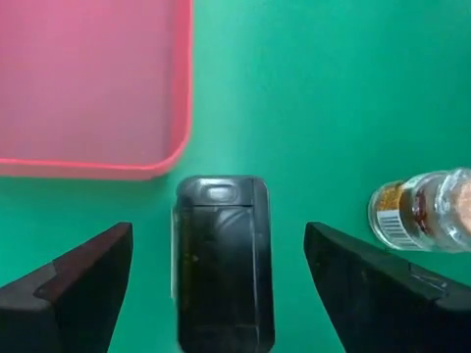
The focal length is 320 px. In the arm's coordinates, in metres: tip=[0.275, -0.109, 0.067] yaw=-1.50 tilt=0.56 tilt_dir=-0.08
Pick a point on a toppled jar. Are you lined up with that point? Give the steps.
Toppled jar: at (436, 211)
Going straight down, the gripper lands at: (220, 234)
Error right in the image ≈ 0.108 m
Error up in the image ≈ 0.011 m
Image right, in the arm's axes = (cos(yaw), sin(yaw)) = (cos(-1.50), sin(-1.50)) = (0.071, -0.997)
Image up, in the arm's axes = (-sin(yaw), cos(yaw)) = (0.997, 0.071)
Move = error right * image right + error up * image up = 0.108 * (0.071, -0.997) + 0.011 * (0.997, 0.071) = (0.019, -0.107) m
New position = tip + move = (0.275, -0.109) + (0.019, -0.107) = (0.294, -0.216) m
Length of the move = sqrt(0.019^2 + (-0.107)^2) = 0.109 m
Lined up (within 0.02 m)? 0.109 >= 0.02, so no
